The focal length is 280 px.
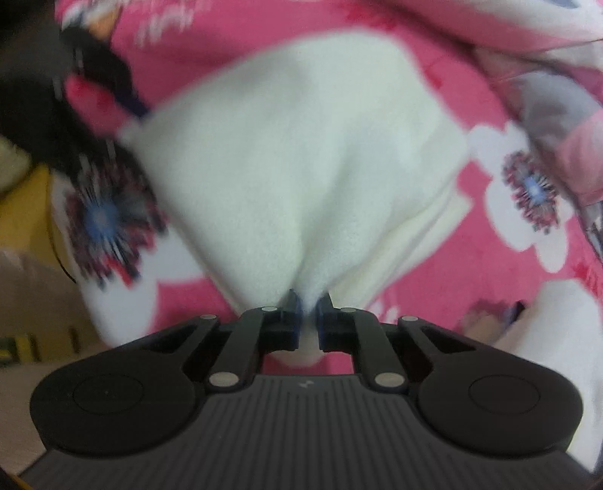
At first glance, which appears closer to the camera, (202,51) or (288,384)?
(288,384)

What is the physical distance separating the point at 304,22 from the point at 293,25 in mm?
24

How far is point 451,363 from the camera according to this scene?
6.3cm

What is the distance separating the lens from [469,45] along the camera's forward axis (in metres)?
0.36

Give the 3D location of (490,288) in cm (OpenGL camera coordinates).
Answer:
(19.6, -5.4, -25.3)

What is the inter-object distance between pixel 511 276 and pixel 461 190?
0.12 metres

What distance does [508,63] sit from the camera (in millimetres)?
298

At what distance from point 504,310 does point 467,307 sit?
59 mm

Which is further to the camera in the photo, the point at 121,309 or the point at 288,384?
the point at 121,309

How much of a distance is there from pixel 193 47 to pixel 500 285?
1.637 feet

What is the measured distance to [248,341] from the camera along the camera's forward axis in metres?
0.08

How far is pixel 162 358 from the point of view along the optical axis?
0.06 metres

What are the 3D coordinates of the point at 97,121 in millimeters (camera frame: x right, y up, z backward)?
(-259, 144, -250)

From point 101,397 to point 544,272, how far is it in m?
0.43

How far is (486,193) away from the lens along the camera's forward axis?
293 mm

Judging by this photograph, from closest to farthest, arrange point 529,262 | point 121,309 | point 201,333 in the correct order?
point 201,333, point 121,309, point 529,262

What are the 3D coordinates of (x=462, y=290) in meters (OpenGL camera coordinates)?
(0.154, -0.052, -0.248)

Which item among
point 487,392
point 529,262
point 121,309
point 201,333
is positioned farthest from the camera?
point 529,262

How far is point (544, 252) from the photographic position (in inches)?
11.13

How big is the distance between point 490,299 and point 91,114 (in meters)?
0.52

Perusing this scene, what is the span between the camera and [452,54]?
0.38 meters

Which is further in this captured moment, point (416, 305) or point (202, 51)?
point (202, 51)

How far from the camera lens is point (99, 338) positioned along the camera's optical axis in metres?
0.18
